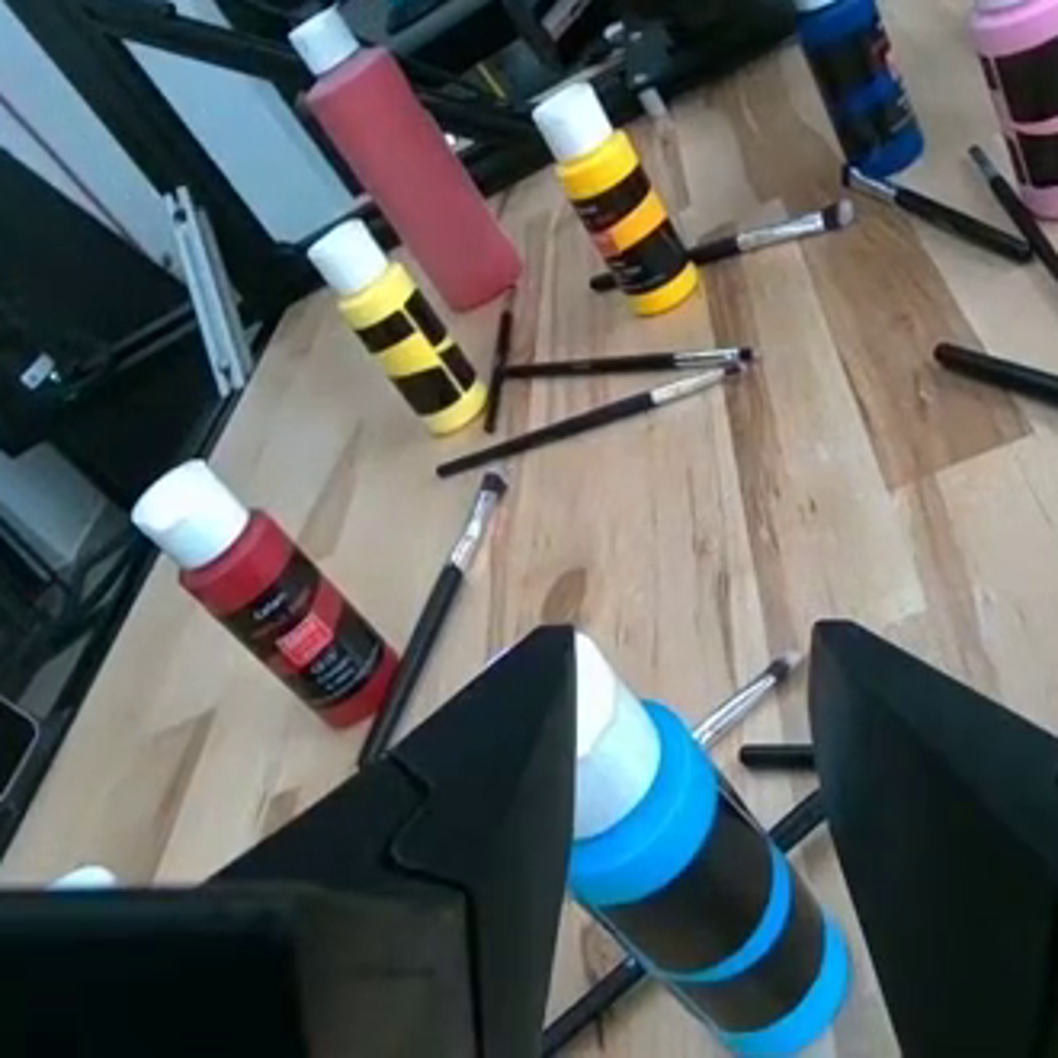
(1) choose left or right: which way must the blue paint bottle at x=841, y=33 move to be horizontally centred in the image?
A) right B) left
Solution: B)
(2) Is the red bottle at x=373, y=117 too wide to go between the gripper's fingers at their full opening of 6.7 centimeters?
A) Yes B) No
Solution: B)
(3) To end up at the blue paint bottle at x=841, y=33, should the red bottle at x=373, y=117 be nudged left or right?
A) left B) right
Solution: B)
